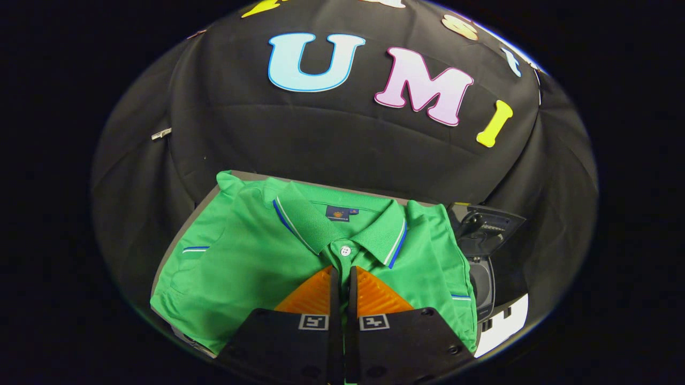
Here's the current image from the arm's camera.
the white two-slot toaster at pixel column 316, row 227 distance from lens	not in the image
the point at column 449, row 235 vs the point at column 320, row 85 nearer	the point at column 449, row 235
camera range to the green polo shirt at pixel column 252, row 267	5 inches
